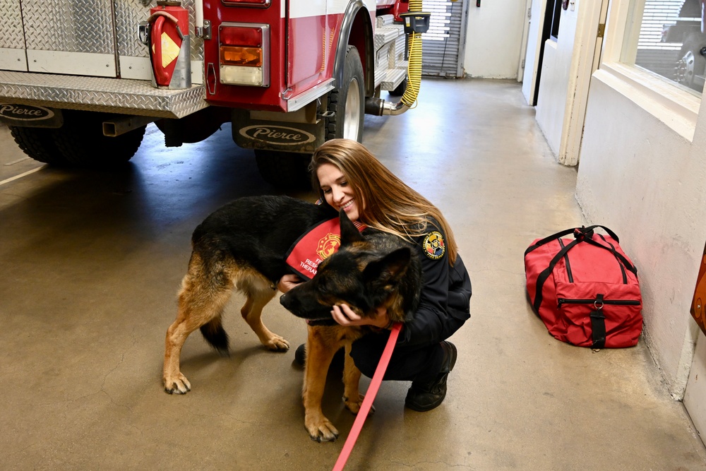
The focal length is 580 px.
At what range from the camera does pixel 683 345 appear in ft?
8.64

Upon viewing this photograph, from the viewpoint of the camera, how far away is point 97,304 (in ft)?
10.9

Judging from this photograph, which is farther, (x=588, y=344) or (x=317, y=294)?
(x=588, y=344)

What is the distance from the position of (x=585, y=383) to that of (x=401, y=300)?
1.37 metres

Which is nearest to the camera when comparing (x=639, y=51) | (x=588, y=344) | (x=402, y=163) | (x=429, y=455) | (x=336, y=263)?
(x=336, y=263)

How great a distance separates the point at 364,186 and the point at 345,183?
0.08m

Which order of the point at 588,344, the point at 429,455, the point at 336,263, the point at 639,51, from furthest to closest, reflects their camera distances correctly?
the point at 639,51
the point at 588,344
the point at 429,455
the point at 336,263

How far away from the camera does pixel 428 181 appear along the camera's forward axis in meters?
5.73

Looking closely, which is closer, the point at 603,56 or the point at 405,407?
the point at 405,407

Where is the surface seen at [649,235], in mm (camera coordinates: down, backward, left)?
(0, -3244, -1657)

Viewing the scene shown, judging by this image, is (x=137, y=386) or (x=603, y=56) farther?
(x=603, y=56)

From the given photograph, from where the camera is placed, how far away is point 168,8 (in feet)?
10.5

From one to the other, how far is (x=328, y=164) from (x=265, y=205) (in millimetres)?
410

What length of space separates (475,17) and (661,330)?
36.9 feet

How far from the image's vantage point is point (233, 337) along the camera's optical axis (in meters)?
3.11

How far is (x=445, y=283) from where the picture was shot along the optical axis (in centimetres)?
225

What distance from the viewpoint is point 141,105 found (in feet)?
10.4

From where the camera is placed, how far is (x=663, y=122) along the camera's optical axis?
3211 mm

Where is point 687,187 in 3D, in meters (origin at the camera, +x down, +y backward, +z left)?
(-0.23, -2.76, -1.59)

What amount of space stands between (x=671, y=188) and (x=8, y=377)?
3356 millimetres

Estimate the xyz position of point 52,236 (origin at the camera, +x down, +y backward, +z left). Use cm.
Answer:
(1, -416, 215)

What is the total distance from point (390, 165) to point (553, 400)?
12.7 feet

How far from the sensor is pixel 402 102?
282 inches
